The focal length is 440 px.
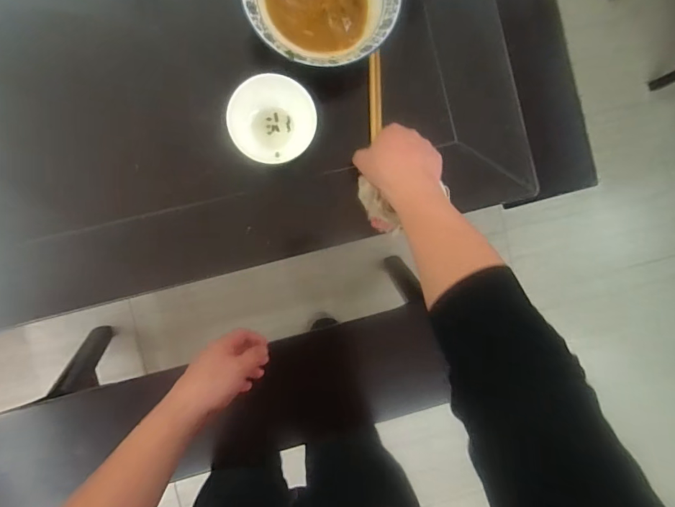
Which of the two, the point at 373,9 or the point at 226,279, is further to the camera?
the point at 226,279

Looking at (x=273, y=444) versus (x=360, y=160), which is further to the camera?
(x=273, y=444)

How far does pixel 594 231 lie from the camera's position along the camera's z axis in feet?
5.991

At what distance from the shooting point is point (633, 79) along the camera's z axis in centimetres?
147.2

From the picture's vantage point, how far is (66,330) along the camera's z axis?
1246 mm

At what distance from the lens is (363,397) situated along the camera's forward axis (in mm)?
1064

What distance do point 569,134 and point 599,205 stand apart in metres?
0.885

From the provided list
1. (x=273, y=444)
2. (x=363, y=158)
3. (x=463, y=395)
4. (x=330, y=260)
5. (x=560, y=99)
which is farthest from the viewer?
(x=330, y=260)

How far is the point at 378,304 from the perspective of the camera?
130.6 cm

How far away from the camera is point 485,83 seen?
62.4 centimetres

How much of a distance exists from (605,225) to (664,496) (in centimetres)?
131.5

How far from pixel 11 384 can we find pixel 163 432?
1451 mm

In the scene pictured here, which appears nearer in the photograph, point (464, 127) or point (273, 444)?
point (464, 127)

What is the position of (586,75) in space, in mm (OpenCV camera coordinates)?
(913, -652, 1596)

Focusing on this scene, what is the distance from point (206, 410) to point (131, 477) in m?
0.088

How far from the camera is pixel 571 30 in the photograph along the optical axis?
5.288ft

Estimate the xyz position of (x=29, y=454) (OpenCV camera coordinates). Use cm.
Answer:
(-66.5, 43.4, 94.1)

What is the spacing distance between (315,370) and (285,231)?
59.7cm

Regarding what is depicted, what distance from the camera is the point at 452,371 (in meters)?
0.420

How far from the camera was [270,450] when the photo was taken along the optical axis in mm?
1076

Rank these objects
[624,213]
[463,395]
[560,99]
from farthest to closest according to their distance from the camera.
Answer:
[624,213]
[560,99]
[463,395]

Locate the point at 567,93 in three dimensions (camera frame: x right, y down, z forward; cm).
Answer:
(49.8, -34.7, 94.5)

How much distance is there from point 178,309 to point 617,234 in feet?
5.594
